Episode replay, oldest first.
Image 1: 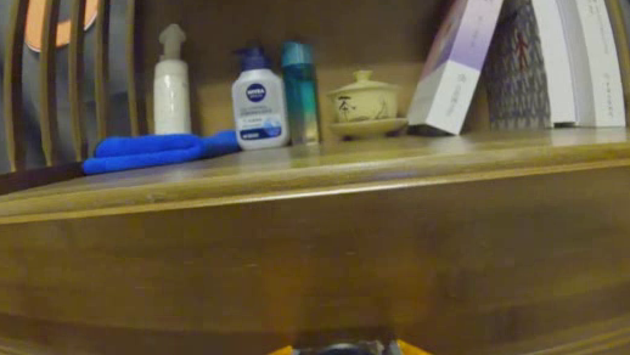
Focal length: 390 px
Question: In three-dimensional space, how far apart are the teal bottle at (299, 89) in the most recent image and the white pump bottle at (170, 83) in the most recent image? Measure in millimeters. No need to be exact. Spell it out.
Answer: one hundred fifty-five millimetres

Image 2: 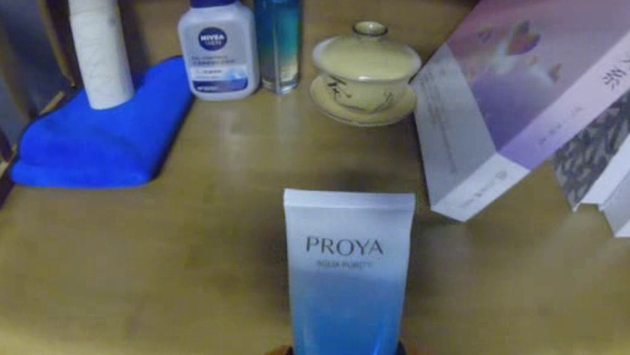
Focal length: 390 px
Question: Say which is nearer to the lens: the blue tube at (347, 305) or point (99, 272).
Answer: the blue tube at (347, 305)

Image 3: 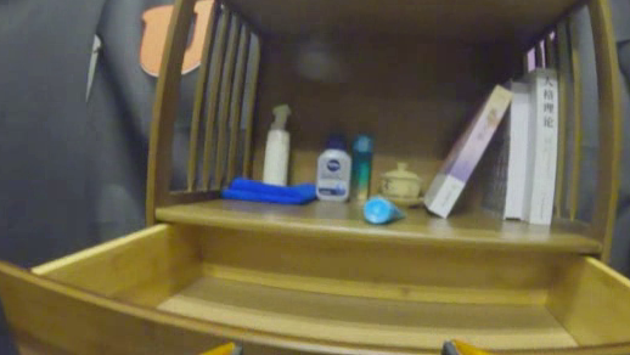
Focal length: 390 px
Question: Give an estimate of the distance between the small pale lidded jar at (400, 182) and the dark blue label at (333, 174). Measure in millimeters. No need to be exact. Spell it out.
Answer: one hundred nineteen millimetres

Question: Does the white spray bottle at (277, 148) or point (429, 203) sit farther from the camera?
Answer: the white spray bottle at (277, 148)

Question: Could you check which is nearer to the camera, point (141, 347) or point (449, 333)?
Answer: point (141, 347)

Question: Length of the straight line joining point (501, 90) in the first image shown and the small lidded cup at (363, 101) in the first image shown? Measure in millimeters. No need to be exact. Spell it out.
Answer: one hundred sixty-one millimetres

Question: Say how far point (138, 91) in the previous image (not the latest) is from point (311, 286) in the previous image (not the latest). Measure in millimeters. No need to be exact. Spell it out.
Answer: two hundred seventy-nine millimetres

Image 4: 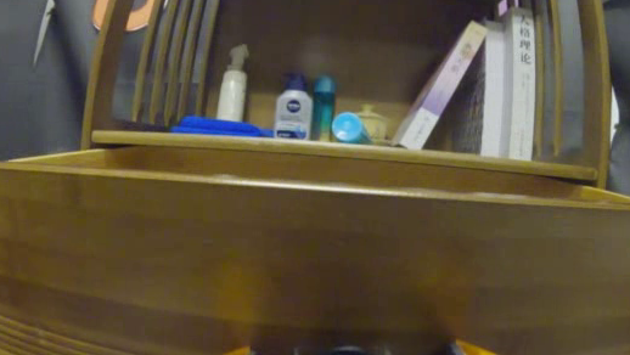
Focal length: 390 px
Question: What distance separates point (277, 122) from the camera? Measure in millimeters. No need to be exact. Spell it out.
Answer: six hundred twenty-eight millimetres

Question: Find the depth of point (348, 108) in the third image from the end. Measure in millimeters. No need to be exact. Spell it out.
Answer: two hundred ninety-nine millimetres

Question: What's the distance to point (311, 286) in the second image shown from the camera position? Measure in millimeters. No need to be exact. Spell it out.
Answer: one hundred twenty millimetres

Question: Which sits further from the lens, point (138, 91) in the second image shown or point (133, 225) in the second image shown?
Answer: point (138, 91) in the second image shown

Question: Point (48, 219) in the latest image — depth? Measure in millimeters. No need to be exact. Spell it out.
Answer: one hundred thirty-four millimetres

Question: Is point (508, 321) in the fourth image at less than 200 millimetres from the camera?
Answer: yes

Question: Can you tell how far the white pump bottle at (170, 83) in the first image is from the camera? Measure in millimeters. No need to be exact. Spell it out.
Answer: four hundred thirty-three millimetres

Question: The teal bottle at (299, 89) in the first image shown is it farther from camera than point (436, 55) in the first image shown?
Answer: yes

